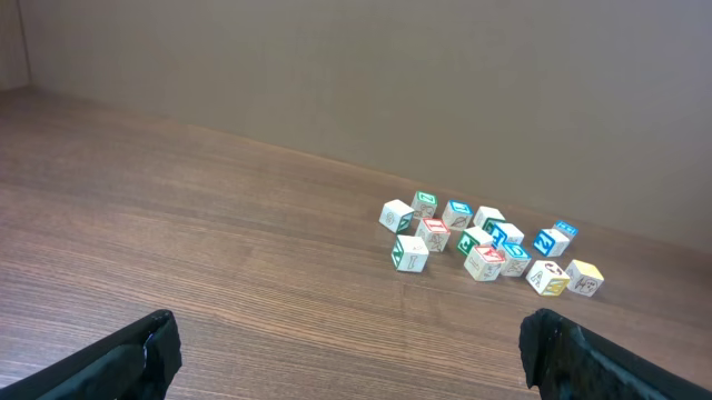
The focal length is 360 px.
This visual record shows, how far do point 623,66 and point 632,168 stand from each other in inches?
7.04

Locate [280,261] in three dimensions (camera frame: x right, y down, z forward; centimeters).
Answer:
(-7.8, 6.2, 37.0)

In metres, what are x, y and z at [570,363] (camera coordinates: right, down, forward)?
(0.046, 0.036, 0.078)

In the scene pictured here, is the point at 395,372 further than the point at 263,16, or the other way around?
the point at 263,16

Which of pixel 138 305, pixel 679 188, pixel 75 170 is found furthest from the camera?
pixel 679 188

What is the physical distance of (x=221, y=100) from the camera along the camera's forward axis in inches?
23.40

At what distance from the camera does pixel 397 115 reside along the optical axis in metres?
0.588

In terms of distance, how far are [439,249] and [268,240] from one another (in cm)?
21.0

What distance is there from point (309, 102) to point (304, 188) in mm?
158

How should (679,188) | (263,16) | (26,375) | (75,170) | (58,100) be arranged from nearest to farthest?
(26,375), (75,170), (263,16), (58,100), (679,188)

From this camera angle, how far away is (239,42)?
0.547 metres

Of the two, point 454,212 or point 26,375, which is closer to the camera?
point 26,375

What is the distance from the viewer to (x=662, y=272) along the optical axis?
1.856 ft

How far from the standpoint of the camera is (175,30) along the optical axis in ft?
1.784

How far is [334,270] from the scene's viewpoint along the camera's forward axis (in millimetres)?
379

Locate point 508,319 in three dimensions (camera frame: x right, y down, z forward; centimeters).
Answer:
(16.0, 12.6, 38.0)

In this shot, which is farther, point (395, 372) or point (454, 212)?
point (454, 212)

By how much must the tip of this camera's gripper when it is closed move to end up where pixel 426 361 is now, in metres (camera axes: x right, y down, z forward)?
(0.060, 0.104, 0.211)

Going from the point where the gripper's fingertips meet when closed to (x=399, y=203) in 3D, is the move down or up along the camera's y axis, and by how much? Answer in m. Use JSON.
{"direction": "up", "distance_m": 0.030}

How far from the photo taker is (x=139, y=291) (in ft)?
0.967

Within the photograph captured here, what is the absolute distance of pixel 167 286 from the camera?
307mm

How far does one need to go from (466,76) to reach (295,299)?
1.383 ft

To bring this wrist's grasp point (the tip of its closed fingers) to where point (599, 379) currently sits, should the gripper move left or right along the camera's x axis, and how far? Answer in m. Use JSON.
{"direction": "right", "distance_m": 0.048}

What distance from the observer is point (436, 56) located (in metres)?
0.540

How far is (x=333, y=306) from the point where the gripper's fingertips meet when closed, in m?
0.250

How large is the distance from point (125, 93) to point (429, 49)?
1.652 feet

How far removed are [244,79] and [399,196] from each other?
31.0 cm
